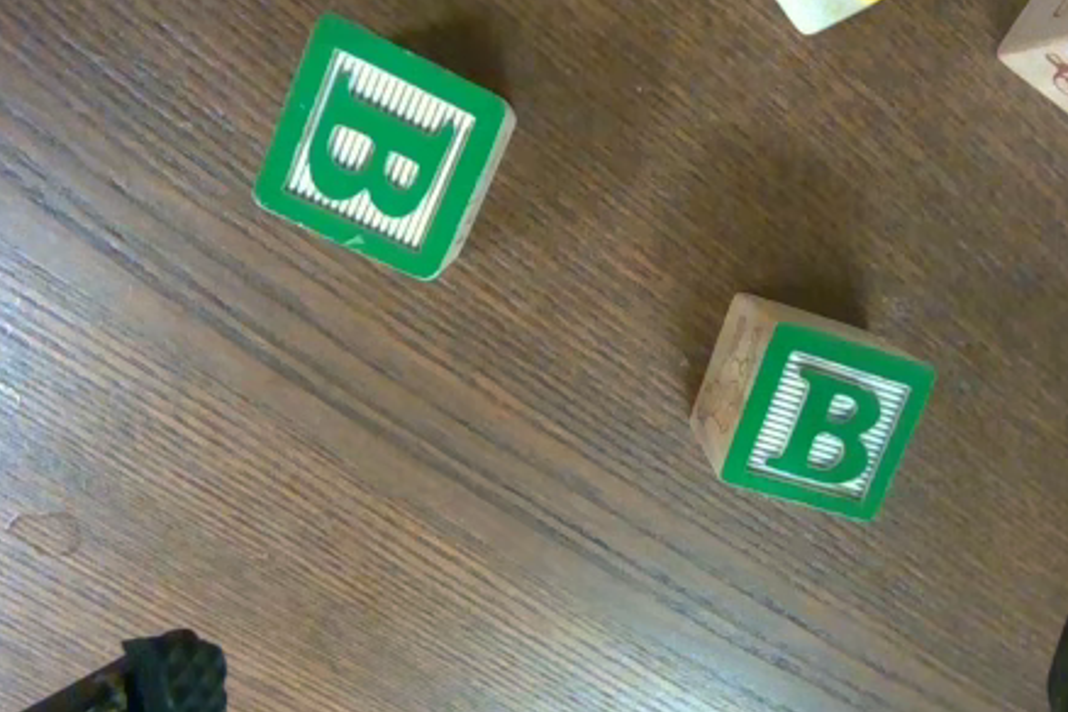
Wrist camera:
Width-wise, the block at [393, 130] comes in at 31 millimetres.
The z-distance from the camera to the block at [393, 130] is 118 millimetres.
